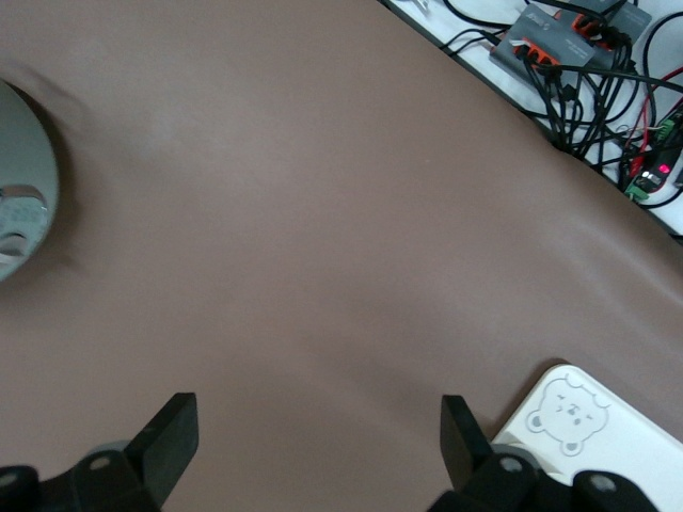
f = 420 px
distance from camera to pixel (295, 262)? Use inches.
19.6in
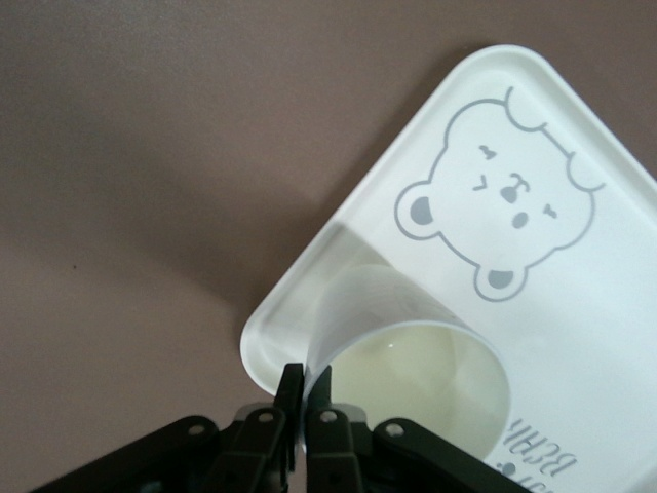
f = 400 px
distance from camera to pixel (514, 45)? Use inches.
7.6in
